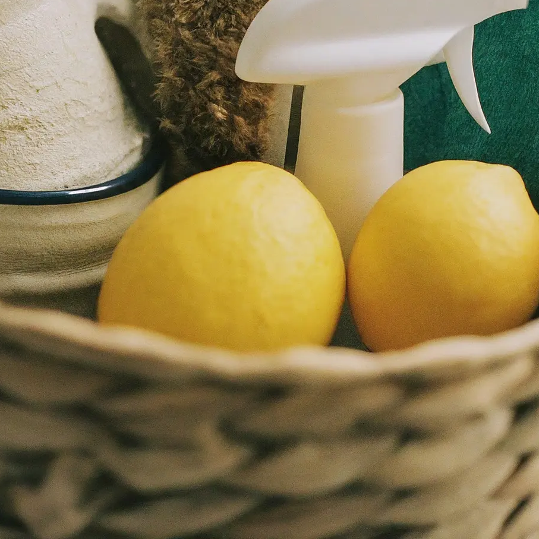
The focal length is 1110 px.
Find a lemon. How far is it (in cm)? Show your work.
Position in the image: (229, 262)
Edges: (107, 271), (340, 255)
Span in the image = sqrt((340 - 107)^2 + (271 - 255)^2) = 234 px
Real span: about 6.8 cm
Distance = focal length * real span / span in the image = 1110 * 6.8 / 234 = 32.3 cm
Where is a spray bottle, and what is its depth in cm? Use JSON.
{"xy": [375, 61], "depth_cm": 36.8}
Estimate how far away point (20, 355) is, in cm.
28.1
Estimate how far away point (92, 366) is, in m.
0.27
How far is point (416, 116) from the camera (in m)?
0.44
